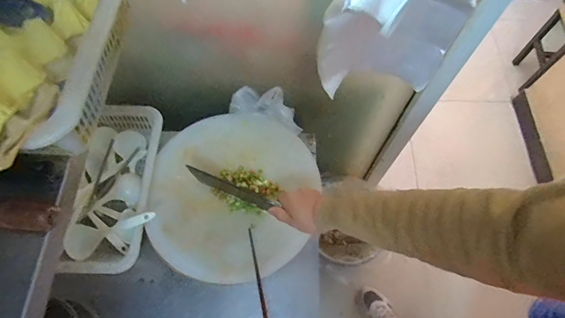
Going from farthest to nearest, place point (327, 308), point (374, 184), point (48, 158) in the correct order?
point (327, 308) → point (374, 184) → point (48, 158)

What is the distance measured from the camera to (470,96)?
1.867 meters

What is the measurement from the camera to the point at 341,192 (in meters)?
1.248

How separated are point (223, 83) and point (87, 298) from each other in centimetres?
51.4

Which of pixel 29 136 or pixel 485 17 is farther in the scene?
pixel 485 17

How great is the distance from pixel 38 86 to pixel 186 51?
0.420 meters

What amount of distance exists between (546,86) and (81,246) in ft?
6.063

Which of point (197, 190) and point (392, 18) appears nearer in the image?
point (392, 18)

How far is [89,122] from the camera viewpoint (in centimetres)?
39.5

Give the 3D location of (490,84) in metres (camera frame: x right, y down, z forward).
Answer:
(1.154, -0.413, 1.896)

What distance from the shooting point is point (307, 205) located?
59.4 cm

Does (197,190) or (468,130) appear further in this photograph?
(468,130)

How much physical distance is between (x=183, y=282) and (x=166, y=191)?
0.191 m

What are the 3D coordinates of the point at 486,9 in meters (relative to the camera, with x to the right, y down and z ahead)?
(0.335, -0.247, 0.561)

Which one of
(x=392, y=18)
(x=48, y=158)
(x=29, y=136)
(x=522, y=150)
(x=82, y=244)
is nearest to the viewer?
(x=29, y=136)

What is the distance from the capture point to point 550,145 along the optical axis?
63.46 inches

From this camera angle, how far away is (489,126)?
5.772 ft

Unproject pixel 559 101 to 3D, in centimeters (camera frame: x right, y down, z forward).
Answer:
(122.3, -25.3, 149.7)

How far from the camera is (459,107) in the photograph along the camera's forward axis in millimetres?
1849

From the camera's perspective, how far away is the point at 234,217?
727mm

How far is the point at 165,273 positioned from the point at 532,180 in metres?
1.655

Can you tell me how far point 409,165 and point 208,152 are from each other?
1.133 m

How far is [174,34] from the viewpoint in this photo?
67.0 cm
